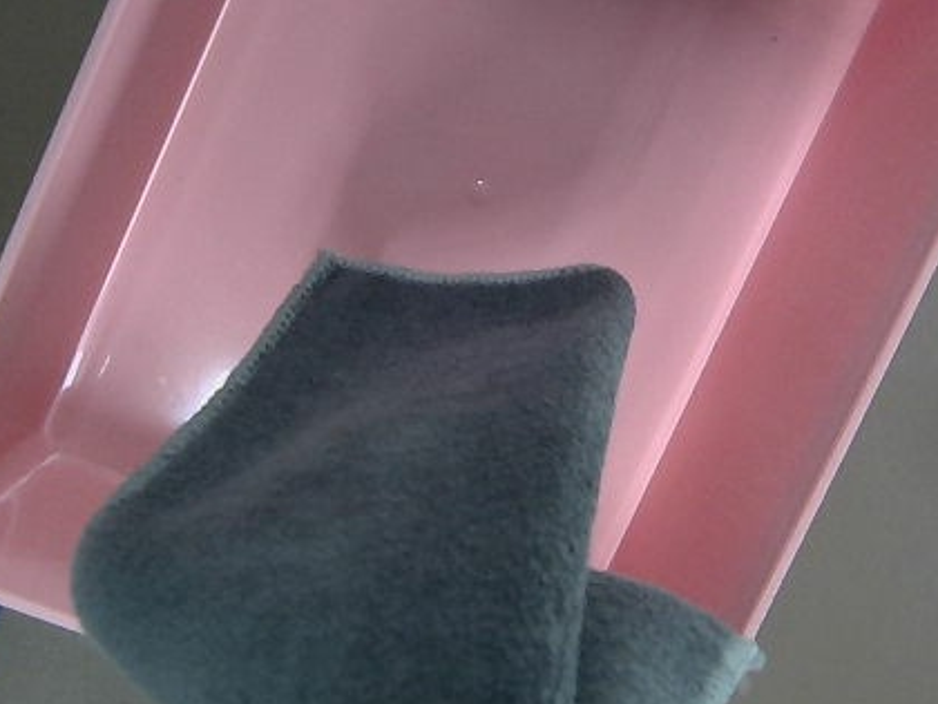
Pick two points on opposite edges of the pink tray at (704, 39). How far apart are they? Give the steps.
Actual span: about 24.1 cm
Opposite edges: (101, 29), (885, 361)
Span in pixels = sqrt((885 - 101)^2 + (361 - 29)^2) = 851 px
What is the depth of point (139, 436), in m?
0.383
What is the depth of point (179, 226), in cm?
37.5
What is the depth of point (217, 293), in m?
0.380
